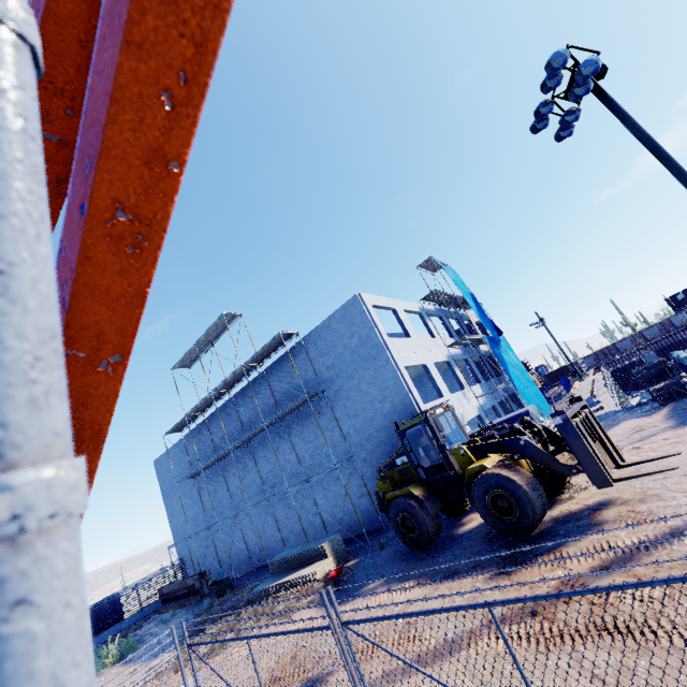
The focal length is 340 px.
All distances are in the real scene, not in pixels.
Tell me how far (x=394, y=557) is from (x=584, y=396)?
90.3 feet

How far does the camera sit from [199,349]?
26.3 metres

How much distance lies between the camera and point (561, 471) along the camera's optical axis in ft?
31.3

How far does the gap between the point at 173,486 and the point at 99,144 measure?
1452 inches

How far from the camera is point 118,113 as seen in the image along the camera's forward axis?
0.35m

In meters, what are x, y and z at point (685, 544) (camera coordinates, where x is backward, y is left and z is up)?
(-6.39, -6.36, -3.74)

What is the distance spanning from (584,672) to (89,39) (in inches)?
308

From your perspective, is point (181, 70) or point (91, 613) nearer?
point (181, 70)

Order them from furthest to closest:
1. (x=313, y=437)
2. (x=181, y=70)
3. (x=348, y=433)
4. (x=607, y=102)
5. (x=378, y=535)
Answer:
(x=313, y=437), (x=348, y=433), (x=378, y=535), (x=607, y=102), (x=181, y=70)

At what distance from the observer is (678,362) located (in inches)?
647

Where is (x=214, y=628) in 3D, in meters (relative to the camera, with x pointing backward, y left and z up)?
(-14.80, 5.57, -12.28)

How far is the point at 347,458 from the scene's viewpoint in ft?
61.9

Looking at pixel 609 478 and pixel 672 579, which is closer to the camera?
pixel 672 579

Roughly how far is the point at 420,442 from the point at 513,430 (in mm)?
4369

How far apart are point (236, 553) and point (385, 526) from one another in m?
14.3

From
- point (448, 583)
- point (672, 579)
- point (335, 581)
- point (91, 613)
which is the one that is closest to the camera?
point (672, 579)

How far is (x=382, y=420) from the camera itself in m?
18.2

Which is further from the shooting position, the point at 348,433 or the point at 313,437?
the point at 313,437

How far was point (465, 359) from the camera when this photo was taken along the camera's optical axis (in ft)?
88.8

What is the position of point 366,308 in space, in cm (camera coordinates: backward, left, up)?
(-1895, -127, 192)

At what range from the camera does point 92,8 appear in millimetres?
485

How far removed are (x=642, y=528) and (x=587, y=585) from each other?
2202mm

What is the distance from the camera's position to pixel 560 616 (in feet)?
20.4
